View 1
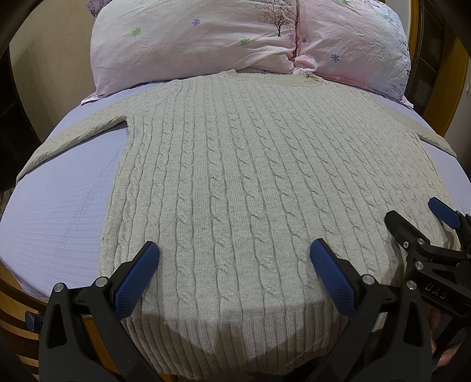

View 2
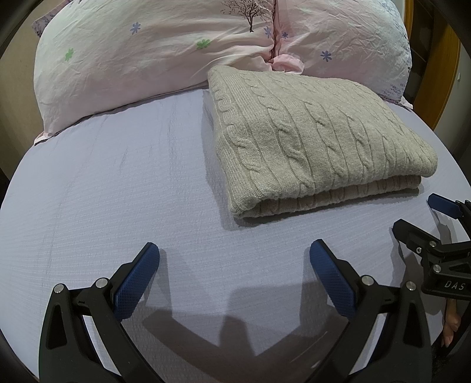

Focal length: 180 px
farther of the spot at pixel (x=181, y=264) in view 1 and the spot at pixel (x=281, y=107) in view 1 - The spot at pixel (x=281, y=107) in view 1.
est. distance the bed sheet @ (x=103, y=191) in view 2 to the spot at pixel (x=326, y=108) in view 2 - 20.5 cm.
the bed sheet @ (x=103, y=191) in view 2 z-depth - 14.0 cm.
